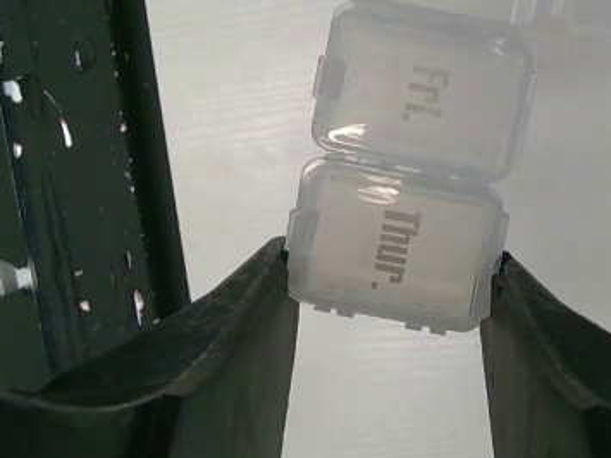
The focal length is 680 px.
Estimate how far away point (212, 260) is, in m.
0.34
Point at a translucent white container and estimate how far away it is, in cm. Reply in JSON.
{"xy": [386, 243], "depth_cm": 12.8}
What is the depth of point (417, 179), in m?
0.13
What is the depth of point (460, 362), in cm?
34.0
